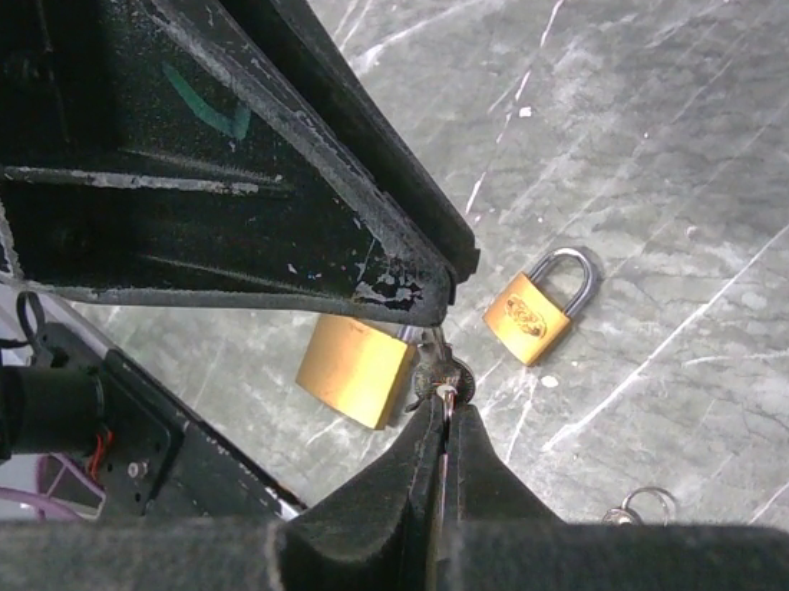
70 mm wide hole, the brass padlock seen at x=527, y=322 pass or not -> yes
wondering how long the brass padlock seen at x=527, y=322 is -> Roughly 57 mm at its longest.
